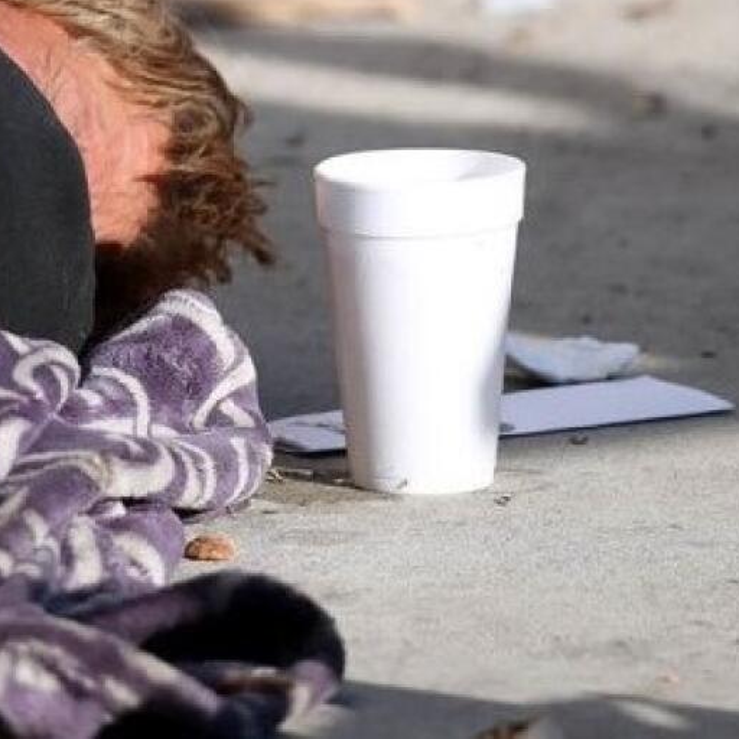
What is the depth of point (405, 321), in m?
6.242
